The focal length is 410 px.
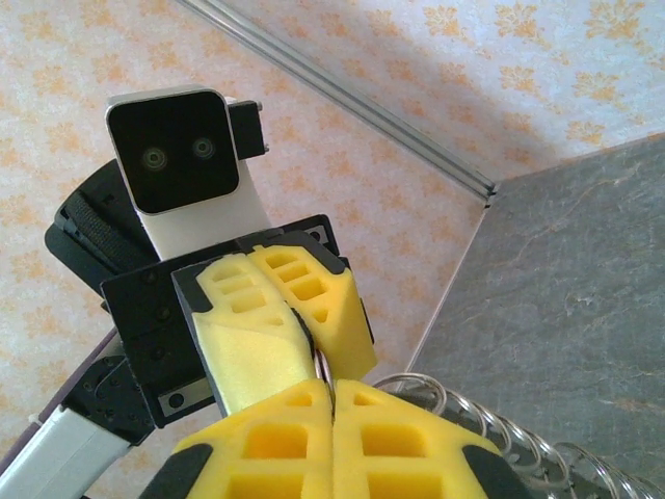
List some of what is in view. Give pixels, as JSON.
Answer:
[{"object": "thin wire", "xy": [321, 365]}]

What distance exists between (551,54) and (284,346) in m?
0.512

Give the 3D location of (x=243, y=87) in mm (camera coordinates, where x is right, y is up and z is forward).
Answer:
(-171, 291, 746)

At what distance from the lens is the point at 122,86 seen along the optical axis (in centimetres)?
70.0

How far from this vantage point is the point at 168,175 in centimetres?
15.2

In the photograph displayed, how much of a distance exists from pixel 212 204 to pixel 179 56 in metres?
0.683

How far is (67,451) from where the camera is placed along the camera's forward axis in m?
0.269

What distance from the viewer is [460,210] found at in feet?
2.769

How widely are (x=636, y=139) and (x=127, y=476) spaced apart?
91.3 centimetres

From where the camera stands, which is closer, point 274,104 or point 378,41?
point 378,41

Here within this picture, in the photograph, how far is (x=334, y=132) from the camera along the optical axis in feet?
2.572

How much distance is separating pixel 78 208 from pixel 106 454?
0.565ft

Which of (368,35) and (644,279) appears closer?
(644,279)

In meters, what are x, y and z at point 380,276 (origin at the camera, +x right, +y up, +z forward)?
(0.087, -0.059, 0.806)

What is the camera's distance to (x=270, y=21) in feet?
2.278

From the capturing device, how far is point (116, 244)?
219mm

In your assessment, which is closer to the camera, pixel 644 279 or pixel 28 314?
pixel 644 279

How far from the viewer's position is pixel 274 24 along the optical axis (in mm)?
699
